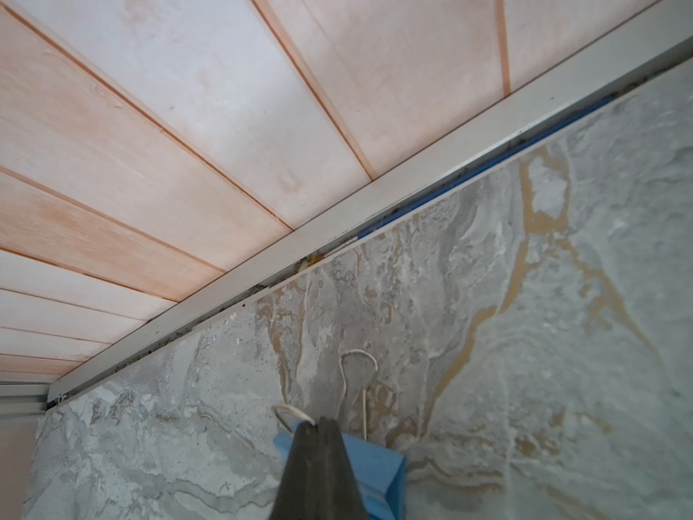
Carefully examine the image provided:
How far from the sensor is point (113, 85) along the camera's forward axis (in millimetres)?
101

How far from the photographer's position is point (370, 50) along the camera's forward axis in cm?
11.8

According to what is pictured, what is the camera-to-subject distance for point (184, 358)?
0.633 feet

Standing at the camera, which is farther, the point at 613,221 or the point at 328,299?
the point at 328,299

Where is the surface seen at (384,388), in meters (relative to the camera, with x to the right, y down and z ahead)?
(0.015, 0.051, 0.124)

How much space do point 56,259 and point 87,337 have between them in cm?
11.4

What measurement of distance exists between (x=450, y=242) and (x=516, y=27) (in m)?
0.08

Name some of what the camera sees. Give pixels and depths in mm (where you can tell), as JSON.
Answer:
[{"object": "plank wall", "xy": [178, 157], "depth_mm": 131}, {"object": "blue clip", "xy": [380, 468]}]

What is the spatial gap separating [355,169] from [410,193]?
3.4cm

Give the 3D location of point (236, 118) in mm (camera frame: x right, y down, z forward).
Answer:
(-49, -58, 124)

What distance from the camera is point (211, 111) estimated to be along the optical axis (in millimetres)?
119

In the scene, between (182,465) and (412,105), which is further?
(182,465)

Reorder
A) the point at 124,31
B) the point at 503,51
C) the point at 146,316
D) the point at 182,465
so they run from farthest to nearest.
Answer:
the point at 146,316 > the point at 182,465 > the point at 503,51 > the point at 124,31

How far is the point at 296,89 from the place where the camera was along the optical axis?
12.1 cm

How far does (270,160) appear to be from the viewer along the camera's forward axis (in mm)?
145

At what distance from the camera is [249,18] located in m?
0.10

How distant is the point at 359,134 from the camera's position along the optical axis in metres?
0.15

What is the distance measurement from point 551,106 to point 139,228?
0.21 metres
